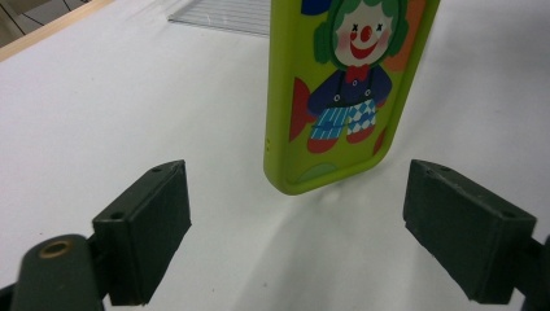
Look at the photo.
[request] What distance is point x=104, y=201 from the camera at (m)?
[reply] Point x=104, y=201 sits about 0.176 m away.
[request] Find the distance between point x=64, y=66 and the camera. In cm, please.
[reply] About 27.7 cm.
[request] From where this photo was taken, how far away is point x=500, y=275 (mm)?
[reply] It's roughly 60 mm from the lens.
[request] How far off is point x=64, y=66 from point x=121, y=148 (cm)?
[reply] Roughly 14.8 cm in a straight line.
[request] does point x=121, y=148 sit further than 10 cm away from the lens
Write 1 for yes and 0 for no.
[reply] 1
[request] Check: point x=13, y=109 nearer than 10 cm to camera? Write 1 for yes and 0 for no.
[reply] 0
